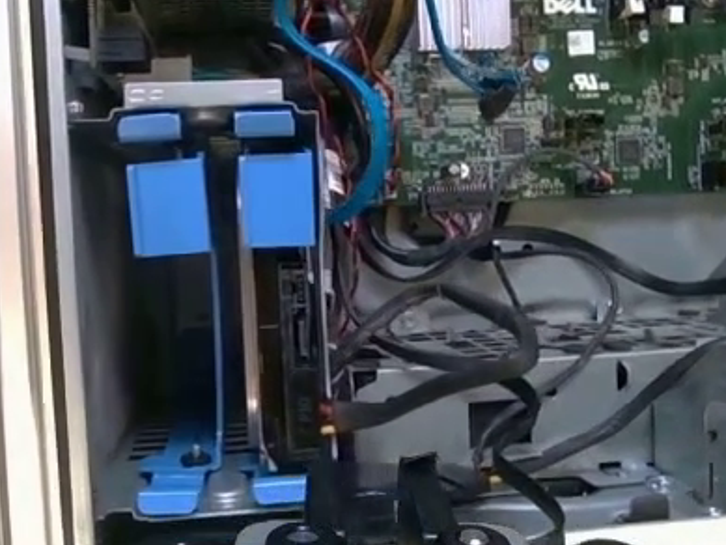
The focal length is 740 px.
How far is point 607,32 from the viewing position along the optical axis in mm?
364

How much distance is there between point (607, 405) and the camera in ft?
0.943

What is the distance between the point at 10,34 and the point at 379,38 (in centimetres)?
17.8

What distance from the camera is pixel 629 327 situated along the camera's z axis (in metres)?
0.354

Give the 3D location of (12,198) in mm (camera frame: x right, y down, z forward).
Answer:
(-164, -35, 335)

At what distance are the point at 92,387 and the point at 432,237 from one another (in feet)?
0.597

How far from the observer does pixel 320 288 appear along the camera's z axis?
0.715 feet

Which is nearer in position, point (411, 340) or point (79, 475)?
point (79, 475)

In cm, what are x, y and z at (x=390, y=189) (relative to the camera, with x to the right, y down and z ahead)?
(1.2, -3.8, 34.3)

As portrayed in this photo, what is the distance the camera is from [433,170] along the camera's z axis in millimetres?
352

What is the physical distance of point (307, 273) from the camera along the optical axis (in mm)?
214

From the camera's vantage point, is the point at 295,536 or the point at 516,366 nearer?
the point at 295,536

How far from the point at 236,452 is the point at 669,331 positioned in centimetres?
20.0

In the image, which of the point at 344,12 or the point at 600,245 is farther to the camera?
the point at 600,245

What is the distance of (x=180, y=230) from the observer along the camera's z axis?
0.665 ft

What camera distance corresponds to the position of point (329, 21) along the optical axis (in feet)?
1.006
